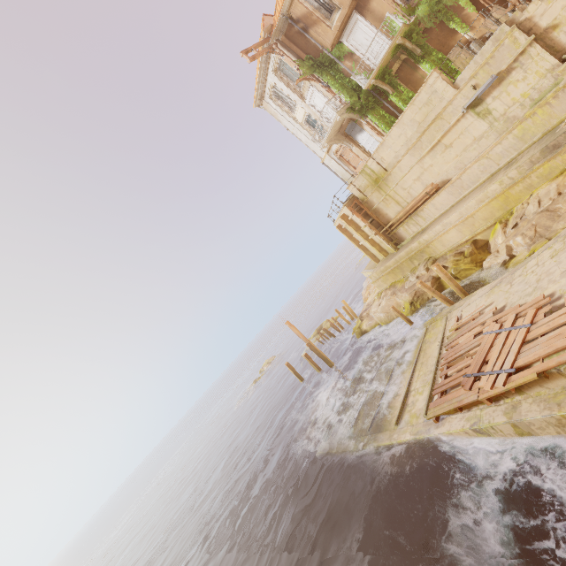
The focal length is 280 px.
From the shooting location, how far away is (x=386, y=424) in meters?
11.3

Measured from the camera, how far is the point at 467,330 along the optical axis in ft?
34.9

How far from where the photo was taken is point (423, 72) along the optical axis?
18016mm

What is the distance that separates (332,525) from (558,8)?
21.3m

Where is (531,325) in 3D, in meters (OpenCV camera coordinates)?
(6.73, 1.14, 7.65)

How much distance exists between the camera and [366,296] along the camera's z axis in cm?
2612

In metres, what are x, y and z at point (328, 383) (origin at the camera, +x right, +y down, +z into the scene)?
(3.82, 8.41, 23.72)

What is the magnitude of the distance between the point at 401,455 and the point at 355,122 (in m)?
21.4

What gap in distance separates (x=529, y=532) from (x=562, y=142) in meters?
13.0

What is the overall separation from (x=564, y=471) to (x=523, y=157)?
1224 centimetres

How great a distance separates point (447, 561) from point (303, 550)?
6.89 meters

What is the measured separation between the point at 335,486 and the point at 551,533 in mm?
8746

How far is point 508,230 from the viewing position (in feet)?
43.2

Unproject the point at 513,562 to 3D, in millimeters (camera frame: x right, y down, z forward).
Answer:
(4681, 5687, 5750)

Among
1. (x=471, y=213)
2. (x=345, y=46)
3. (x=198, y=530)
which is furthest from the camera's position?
(x=198, y=530)

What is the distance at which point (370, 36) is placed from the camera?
1839 cm

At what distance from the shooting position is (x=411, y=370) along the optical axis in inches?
493

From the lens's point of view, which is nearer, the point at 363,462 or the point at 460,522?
the point at 460,522

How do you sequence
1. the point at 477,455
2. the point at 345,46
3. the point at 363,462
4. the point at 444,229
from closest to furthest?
the point at 477,455, the point at 363,462, the point at 444,229, the point at 345,46

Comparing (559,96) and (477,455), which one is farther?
(559,96)

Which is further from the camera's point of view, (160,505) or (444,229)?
(160,505)

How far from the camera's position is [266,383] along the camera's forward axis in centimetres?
5000

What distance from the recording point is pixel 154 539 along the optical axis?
3262 cm
